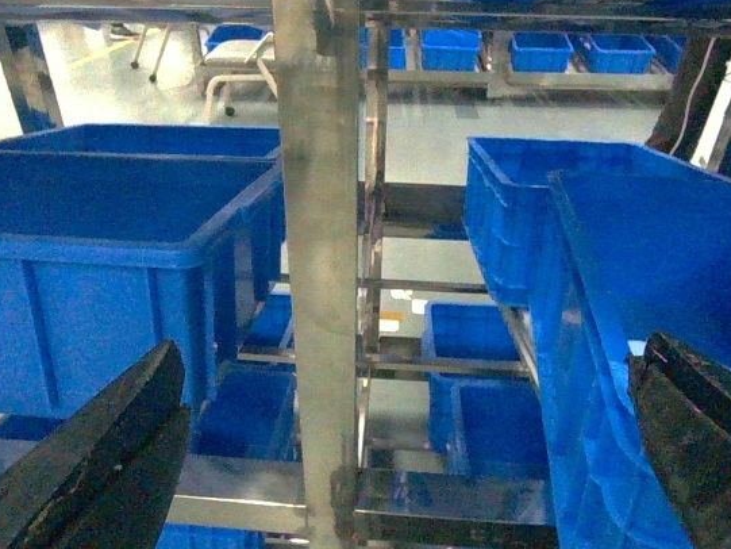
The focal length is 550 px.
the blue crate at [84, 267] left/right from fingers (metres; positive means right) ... -0.218
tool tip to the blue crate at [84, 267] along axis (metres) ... 0.268
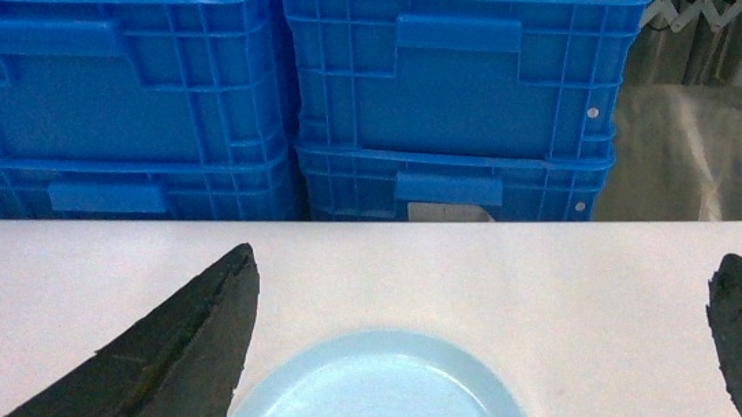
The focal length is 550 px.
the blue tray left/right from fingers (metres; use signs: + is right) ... -0.048
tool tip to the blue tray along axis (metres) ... 0.144
